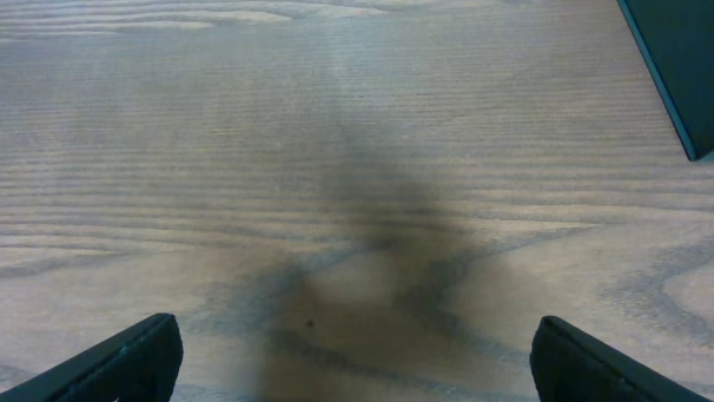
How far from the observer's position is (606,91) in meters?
0.244

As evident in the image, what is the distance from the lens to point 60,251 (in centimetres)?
21.4

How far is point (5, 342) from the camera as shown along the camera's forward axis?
0.634 feet

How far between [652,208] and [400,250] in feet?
0.459

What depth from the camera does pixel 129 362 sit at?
0.248ft

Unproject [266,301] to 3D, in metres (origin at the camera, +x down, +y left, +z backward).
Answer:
(0.052, 0.046, -0.196)

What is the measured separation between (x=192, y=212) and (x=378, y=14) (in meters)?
0.195

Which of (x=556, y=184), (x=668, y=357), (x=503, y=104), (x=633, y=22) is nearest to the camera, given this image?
(x=668, y=357)

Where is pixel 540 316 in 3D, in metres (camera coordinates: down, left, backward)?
(0.056, -0.089, -0.186)

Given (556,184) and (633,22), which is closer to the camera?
(556,184)

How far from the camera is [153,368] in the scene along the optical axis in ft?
0.277

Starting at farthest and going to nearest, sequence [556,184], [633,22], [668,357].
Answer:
[633,22] → [556,184] → [668,357]

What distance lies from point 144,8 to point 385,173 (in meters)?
0.245

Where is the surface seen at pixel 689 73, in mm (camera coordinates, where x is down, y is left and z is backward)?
(-75, -197, -226)

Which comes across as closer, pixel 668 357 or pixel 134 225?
pixel 668 357

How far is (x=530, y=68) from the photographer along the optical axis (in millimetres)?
255

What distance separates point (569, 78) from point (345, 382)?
231mm

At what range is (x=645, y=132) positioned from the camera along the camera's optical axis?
229 mm

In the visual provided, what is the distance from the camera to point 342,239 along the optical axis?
209 mm

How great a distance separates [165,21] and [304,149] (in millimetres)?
169

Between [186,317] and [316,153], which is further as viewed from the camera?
[316,153]

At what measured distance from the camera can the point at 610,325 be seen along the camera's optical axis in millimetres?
183

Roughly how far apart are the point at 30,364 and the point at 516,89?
31.4 centimetres
